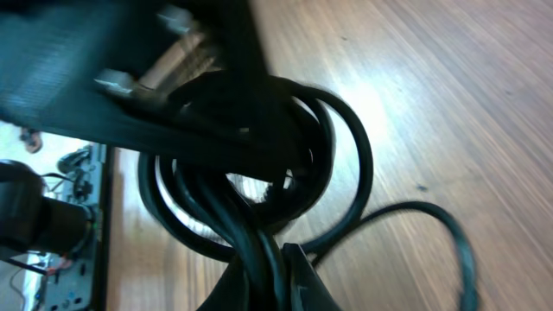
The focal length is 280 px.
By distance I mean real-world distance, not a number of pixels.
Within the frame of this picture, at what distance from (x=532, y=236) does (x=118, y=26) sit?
341 millimetres

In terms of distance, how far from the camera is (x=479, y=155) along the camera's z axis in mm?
290

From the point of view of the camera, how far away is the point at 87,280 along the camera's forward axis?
1.091 feet

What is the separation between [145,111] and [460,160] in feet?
1.047

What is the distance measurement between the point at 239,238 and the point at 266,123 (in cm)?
3.8

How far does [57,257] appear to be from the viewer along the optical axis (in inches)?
13.43

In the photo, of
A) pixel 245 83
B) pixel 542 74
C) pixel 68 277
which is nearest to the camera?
pixel 245 83

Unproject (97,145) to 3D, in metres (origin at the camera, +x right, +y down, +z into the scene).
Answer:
(-0.281, -0.015, 0.443)

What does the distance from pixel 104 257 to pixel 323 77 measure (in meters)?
0.379

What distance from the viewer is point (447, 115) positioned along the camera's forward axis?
0.318 meters

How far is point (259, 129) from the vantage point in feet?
0.312

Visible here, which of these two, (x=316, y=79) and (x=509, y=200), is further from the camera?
(x=316, y=79)

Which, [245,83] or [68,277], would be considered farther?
[68,277]

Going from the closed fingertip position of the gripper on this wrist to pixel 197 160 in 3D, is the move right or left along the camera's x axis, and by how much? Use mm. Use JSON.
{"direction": "left", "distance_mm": 23}

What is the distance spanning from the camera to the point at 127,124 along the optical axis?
0.230 ft

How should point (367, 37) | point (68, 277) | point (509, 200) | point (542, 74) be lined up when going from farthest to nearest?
point (367, 37), point (68, 277), point (542, 74), point (509, 200)

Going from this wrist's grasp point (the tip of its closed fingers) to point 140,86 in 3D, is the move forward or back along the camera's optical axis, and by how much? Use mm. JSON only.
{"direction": "back", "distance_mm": 25}

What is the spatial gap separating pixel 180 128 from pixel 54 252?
1.196 feet

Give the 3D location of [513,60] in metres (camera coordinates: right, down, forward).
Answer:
(0.280, -0.110, 0.323)

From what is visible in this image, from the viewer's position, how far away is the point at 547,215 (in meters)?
0.252

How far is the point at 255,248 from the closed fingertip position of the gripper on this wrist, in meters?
0.013

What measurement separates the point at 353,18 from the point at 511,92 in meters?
0.228

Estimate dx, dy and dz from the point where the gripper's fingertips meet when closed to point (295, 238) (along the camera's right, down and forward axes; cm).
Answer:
(2.4, 5.8, 21.5)

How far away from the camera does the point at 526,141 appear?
0.283 meters

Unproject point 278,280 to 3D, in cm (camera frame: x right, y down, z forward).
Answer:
(0.1, 3.7, 8.1)

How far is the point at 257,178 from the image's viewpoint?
10.1cm
